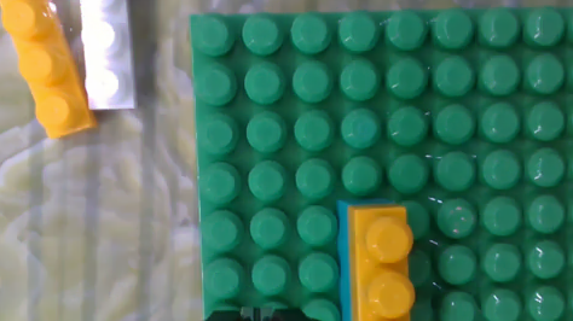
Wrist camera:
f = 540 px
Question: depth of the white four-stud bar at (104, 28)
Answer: 14.2in

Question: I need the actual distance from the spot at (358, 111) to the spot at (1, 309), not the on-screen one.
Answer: 11.6in

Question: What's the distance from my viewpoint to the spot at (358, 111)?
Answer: 14.2in

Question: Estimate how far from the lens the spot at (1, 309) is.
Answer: 15.5in

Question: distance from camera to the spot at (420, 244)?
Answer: 14.7in

